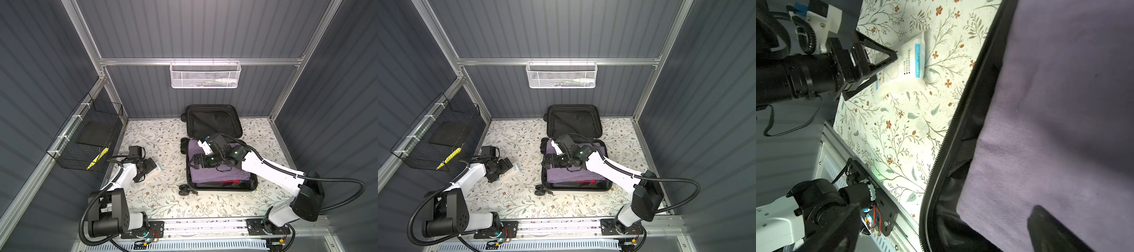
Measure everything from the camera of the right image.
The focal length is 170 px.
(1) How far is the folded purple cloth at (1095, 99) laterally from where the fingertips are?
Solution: 4.5 in to the right
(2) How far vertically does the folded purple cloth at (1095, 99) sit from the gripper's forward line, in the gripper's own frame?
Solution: 1.5 in up
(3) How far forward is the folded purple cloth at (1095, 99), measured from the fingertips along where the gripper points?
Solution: about 2.3 in
